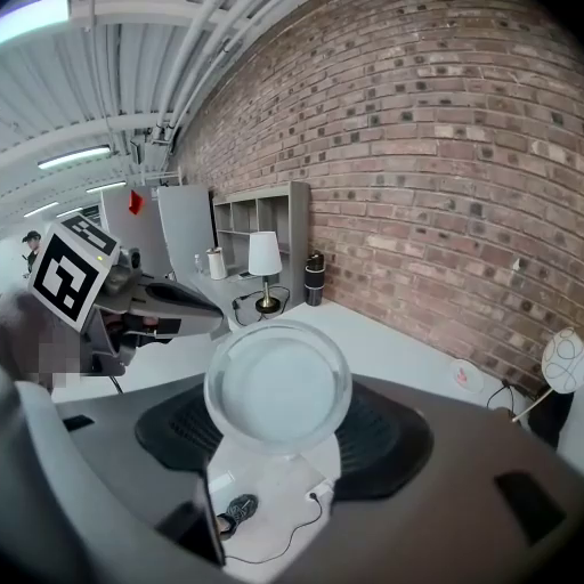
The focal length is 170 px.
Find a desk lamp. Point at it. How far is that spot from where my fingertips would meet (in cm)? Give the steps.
Where the fingertips would meet: at (268, 374), depth ≈ 10.7 cm
Desk lamp: at (266, 262), depth ≈ 73.2 cm
Ahead = object depth - fingertip depth = 73.2 - 10.7 = 62.5 cm
Right of the fingertips ≈ -4.9 cm
Down from the fingertips ≈ -18.4 cm
Total distance = √(ahead² + right² + down²) = √(62.5² + (-4.9)² + (-18.4)²) = 65.3 cm
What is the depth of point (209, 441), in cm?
6.7
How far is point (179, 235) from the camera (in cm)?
148.6
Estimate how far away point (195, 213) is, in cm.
152.1
